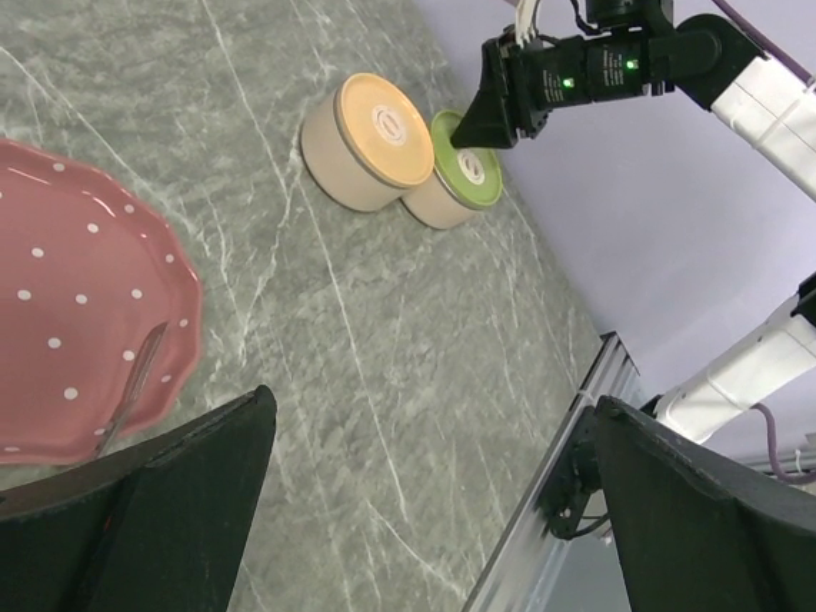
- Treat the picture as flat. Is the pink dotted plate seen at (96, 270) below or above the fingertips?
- The pink dotted plate seen at (96, 270) appears above the fingertips in the picture.
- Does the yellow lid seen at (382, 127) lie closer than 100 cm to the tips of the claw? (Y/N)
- Y
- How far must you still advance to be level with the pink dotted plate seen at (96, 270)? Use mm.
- Looks like 180 mm.
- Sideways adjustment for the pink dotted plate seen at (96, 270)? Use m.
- Should be 0.230 m left.
